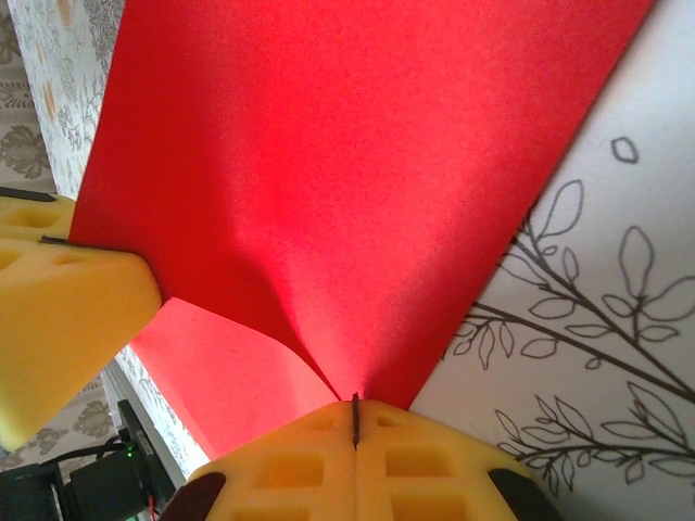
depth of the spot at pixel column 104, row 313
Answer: approximately 8.9 cm
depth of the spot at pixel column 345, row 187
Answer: approximately 7.5 cm
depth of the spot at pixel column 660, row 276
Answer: approximately 4.5 cm
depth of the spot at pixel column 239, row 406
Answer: approximately 12.3 cm
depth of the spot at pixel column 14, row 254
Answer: approximately 8.4 cm
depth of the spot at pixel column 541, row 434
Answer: approximately 6.2 cm
